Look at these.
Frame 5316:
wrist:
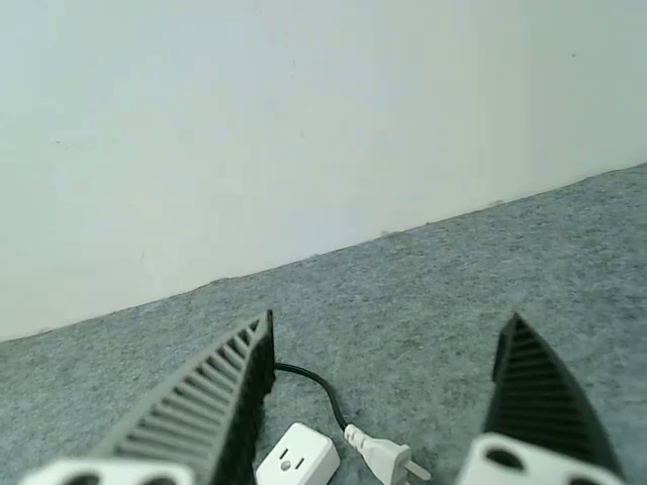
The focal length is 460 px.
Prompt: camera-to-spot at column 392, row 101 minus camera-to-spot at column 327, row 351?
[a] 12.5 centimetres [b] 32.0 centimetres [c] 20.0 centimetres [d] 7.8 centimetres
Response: [d] 7.8 centimetres

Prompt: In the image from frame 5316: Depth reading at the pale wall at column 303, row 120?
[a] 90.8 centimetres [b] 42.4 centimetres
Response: [b] 42.4 centimetres

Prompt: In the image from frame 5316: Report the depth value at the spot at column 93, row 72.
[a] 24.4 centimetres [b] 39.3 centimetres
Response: [b] 39.3 centimetres

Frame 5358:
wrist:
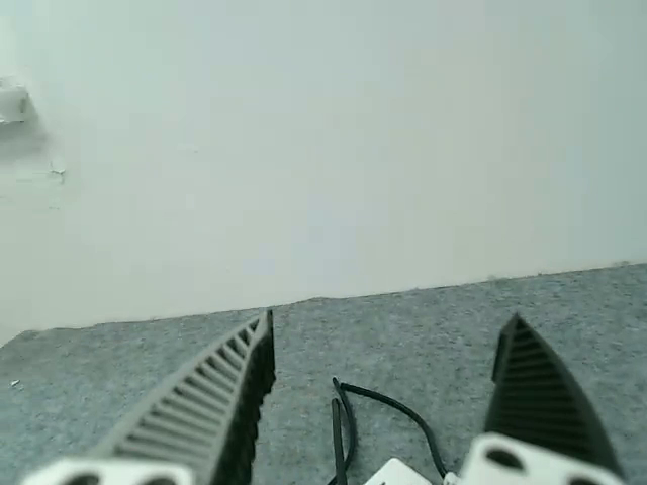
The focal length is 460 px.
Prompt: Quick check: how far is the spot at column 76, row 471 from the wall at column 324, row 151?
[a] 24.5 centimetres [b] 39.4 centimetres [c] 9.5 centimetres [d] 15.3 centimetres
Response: [b] 39.4 centimetres

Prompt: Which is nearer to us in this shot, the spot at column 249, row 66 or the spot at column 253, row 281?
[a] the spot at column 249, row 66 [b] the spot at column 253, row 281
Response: [a] the spot at column 249, row 66

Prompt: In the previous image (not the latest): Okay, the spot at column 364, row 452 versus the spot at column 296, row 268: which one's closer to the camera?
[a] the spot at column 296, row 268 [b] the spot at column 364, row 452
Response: [b] the spot at column 364, row 452

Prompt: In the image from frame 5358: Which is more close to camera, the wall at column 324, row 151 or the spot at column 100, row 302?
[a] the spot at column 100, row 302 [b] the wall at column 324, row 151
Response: [b] the wall at column 324, row 151

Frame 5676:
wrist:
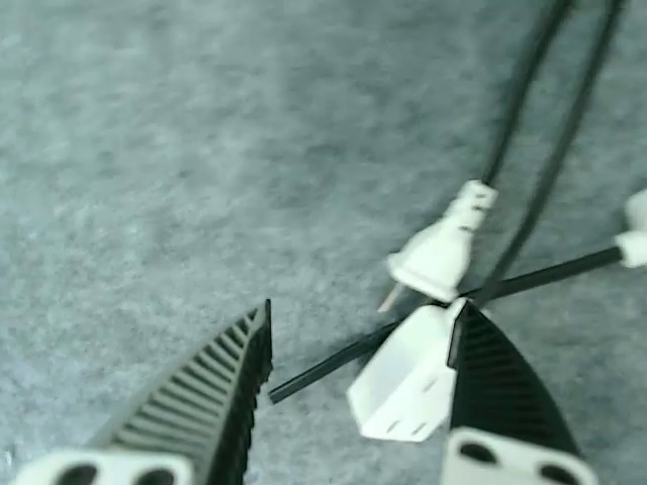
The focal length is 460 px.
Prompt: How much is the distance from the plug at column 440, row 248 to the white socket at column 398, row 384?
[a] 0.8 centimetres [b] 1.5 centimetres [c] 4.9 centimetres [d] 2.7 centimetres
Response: [c] 4.9 centimetres

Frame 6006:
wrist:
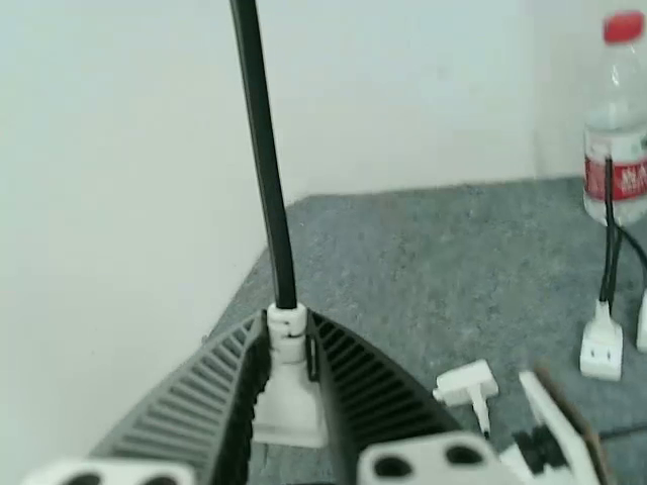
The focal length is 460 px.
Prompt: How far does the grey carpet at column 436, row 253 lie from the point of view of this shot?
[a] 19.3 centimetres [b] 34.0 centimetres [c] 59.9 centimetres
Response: [c] 59.9 centimetres

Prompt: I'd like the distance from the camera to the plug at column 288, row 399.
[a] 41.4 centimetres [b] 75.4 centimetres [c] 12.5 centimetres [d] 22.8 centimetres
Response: [c] 12.5 centimetres

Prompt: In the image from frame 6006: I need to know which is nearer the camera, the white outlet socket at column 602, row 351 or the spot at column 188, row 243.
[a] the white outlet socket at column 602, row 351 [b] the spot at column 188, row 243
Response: [a] the white outlet socket at column 602, row 351

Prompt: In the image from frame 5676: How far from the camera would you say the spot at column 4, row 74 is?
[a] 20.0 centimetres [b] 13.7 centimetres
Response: [b] 13.7 centimetres

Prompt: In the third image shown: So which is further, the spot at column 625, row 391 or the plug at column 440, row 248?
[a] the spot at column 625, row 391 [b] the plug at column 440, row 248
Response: [a] the spot at column 625, row 391

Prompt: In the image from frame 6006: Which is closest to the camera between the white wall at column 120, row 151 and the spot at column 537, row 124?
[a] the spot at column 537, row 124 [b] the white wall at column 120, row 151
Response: [b] the white wall at column 120, row 151

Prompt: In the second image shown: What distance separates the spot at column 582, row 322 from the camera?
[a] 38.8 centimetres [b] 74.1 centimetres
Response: [a] 38.8 centimetres

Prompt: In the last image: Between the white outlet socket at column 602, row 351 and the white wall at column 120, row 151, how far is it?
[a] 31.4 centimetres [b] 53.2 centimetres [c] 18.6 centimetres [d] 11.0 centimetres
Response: [b] 53.2 centimetres

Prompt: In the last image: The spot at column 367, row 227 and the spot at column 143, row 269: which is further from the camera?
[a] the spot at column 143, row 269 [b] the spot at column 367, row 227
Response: [b] the spot at column 367, row 227

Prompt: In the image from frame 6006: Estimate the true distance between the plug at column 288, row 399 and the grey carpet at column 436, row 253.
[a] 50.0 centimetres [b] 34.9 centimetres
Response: [a] 50.0 centimetres

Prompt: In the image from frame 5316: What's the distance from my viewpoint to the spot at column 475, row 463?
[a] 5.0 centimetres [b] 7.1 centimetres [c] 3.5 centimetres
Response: [b] 7.1 centimetres

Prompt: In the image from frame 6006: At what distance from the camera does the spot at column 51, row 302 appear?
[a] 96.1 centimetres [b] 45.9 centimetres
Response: [b] 45.9 centimetres

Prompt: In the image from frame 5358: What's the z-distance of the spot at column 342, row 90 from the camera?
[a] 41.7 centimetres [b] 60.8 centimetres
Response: [a] 41.7 centimetres

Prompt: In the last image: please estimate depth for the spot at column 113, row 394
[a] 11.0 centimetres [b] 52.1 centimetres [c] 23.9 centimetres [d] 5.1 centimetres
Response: [b] 52.1 centimetres

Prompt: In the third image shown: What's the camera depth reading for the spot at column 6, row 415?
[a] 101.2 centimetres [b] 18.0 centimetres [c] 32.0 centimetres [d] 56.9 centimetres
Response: [b] 18.0 centimetres

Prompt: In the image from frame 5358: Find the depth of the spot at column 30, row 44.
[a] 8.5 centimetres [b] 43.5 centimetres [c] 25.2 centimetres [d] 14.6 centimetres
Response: [b] 43.5 centimetres

